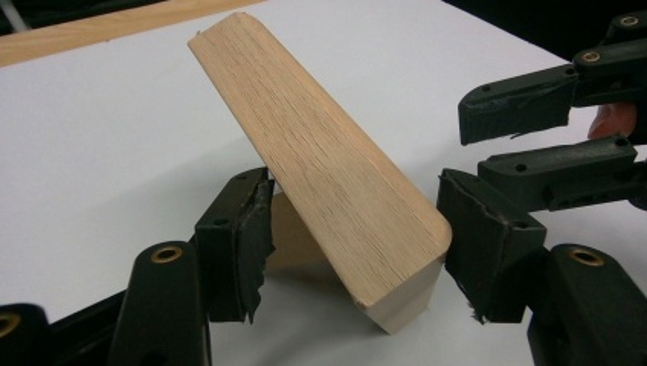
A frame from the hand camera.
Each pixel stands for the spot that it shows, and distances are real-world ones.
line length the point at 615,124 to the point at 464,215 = 0.104 m.
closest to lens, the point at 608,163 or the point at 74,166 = The point at 608,163.
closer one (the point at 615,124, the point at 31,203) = The point at 615,124.
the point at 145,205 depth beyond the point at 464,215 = 0.132 m.
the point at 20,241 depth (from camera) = 0.186 m.
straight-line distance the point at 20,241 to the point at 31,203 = 0.027 m.
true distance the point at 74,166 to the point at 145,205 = 0.062 m.
